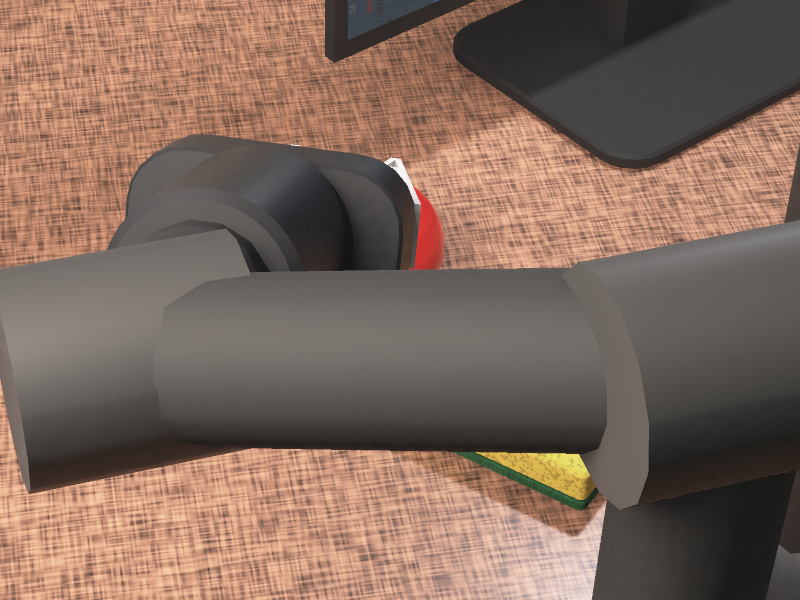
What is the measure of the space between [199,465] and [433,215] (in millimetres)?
180

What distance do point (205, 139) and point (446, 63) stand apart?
24.37 inches

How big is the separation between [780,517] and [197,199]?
0.193 m

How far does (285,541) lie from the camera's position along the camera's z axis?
985 millimetres

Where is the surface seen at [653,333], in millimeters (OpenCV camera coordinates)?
(54, 7, 453)

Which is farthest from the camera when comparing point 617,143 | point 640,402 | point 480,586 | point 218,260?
point 617,143

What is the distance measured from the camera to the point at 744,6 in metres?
1.328

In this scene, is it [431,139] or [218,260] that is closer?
[218,260]

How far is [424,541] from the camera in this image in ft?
3.239

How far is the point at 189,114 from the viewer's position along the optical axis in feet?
4.078

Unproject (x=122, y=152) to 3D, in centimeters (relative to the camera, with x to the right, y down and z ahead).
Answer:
(-16.0, -8.5, 121.3)

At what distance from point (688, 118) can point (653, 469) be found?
79.9cm

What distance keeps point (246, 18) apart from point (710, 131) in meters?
0.303

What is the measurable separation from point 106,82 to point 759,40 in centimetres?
40.0

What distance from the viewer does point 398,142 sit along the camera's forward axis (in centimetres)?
122.7

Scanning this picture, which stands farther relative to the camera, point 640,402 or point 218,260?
point 218,260

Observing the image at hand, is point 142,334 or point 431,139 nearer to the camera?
point 142,334

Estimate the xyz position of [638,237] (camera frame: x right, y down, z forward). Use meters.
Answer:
(0.132, -0.035, 1.164)

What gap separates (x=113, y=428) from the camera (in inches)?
20.14

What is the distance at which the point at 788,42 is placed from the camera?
129.8cm

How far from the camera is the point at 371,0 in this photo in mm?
1102

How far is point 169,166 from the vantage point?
2.208 feet

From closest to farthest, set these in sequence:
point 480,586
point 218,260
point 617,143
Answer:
point 218,260 < point 480,586 < point 617,143
